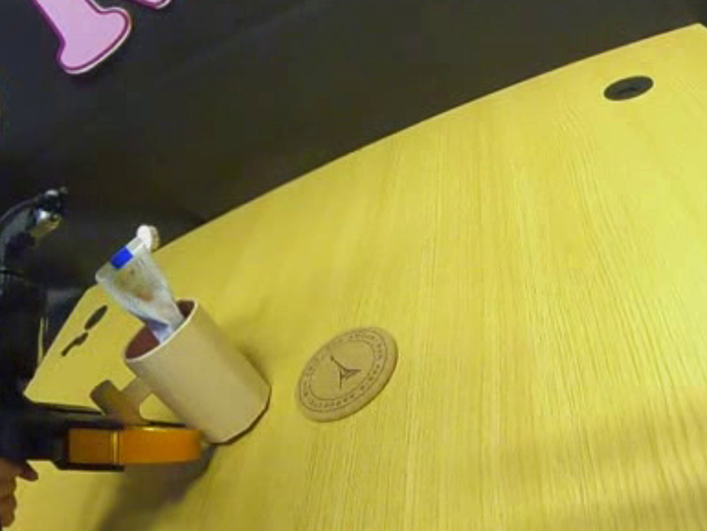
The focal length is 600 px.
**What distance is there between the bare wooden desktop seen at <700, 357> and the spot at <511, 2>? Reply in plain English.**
Somewhere around 51.8 centimetres.

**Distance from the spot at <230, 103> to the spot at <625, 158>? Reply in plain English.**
About 50.5 centimetres.

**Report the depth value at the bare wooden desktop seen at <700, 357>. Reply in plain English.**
Depth: 24.7 centimetres.

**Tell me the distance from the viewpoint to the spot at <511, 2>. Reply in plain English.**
I'd estimate 58.7 centimetres.

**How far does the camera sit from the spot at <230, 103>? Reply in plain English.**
I'd estimate 72.9 centimetres.

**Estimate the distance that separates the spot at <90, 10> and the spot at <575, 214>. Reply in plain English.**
That's roughly 63.4 centimetres.

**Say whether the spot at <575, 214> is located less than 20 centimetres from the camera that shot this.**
No

